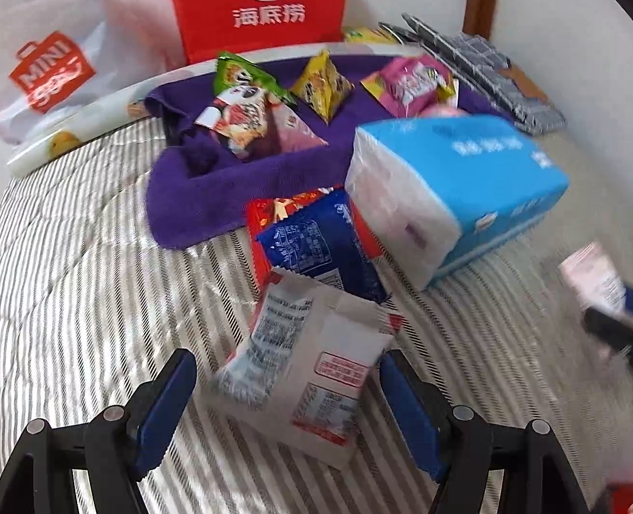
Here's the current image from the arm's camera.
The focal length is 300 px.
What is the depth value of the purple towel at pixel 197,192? 14.8 cm
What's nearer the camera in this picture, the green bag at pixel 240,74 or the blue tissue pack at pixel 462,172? The blue tissue pack
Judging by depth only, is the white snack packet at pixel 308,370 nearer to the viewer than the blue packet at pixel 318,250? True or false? True
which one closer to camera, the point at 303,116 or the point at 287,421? The point at 287,421
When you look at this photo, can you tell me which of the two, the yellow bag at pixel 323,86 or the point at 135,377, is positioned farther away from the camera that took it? The yellow bag at pixel 323,86
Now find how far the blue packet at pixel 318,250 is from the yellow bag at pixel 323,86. 17.8 cm
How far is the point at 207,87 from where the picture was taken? 26.2 cm
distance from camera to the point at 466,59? 32.9 cm
